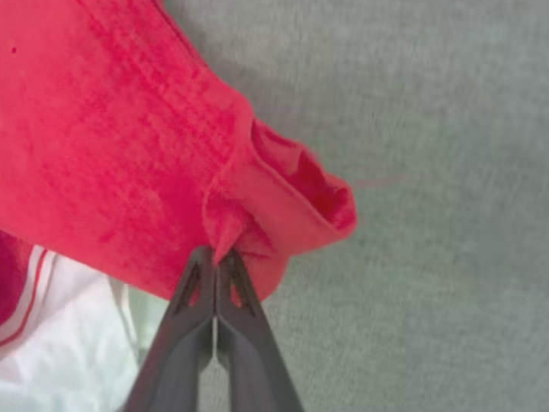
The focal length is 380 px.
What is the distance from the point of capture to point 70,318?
4.47 inches

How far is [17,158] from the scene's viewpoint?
12.8cm

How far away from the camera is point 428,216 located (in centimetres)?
14.1

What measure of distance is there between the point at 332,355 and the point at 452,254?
5.7cm

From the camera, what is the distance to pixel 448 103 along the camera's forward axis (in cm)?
13.5

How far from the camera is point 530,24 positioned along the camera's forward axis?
13.1 centimetres

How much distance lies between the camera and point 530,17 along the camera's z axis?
0.131 meters

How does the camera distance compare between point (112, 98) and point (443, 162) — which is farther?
point (443, 162)

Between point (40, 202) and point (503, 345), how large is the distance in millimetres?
174

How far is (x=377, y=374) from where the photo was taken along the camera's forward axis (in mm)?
151

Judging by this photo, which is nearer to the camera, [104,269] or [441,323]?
[104,269]

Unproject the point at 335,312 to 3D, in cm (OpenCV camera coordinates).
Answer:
(2.2, 4.0, 14.8)

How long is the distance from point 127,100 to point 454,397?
0.157 m

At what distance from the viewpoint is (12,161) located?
12.8 cm

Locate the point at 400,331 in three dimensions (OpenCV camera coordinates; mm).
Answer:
(45, 46, 148)

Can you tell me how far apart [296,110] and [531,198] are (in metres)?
0.084

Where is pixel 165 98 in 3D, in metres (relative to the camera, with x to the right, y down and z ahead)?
(-0.034, -0.034, 0.116)

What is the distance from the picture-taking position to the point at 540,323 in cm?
14.6

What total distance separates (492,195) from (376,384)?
80mm

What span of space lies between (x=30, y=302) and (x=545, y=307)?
0.187 metres

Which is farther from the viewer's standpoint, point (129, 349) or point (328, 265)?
point (328, 265)
